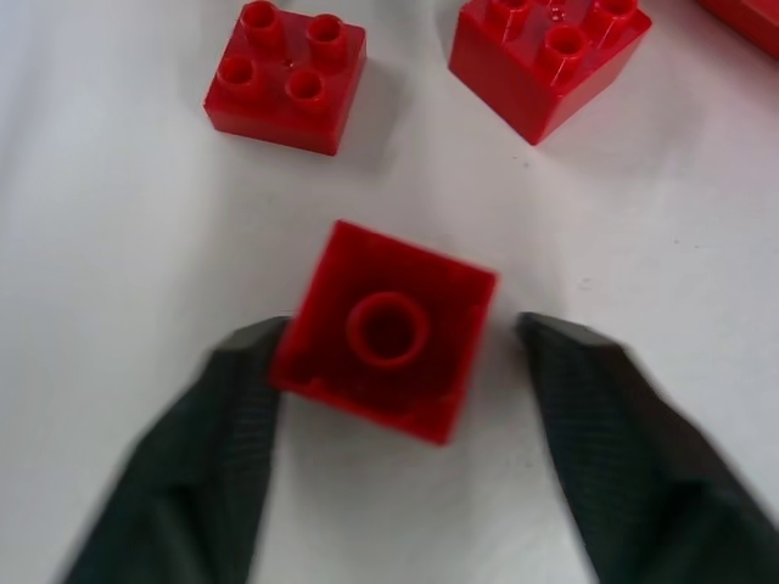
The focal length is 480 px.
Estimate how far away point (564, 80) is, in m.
0.106
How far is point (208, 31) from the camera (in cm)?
13.5
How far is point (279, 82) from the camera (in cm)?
11.6
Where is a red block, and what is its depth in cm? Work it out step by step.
Location: (407, 301)
Edge pixels: (304, 302), (471, 361)
Size in the image = sqrt((471 - 304)^2 + (361 - 302)^2) = 177 px
Real size ≈ 3.3 cm
Distance = focal length * real size / size in the image = 480 * 3.3 / 177 = 8.9 cm
